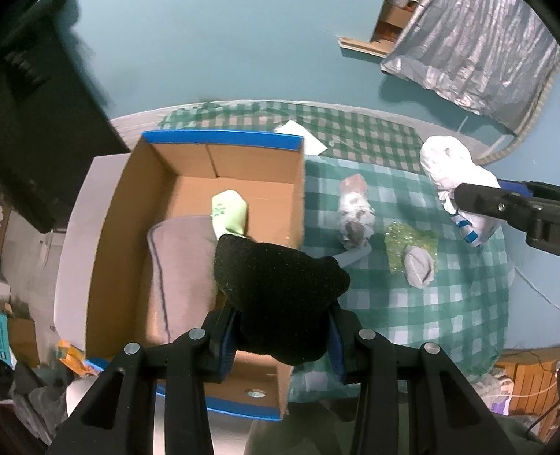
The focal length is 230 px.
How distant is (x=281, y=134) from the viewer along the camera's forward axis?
25.0 centimetres

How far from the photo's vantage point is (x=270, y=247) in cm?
9.3

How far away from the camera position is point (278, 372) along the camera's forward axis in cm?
24.4

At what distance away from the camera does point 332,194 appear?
35.3 cm

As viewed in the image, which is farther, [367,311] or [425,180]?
[425,180]

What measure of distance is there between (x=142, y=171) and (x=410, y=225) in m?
0.432

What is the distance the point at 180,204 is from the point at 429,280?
1.288 feet

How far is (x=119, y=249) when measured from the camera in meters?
0.234

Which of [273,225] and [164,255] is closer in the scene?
[164,255]

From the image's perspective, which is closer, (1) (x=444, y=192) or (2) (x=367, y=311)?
(1) (x=444, y=192)

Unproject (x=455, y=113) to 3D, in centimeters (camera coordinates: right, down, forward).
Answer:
(83.7, -55.3, 72.2)

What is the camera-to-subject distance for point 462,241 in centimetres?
33.9

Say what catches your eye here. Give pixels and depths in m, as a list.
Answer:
- cardboard box (223, 147): 0.279 m
- soft black sock (278, 279): 0.088 m

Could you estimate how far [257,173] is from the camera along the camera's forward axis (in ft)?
1.094

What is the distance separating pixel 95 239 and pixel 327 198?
41.4 cm

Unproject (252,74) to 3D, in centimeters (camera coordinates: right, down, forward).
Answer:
(-10.0, -56.2, 68.1)

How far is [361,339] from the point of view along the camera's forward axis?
0.071 metres

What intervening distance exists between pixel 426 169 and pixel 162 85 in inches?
36.99
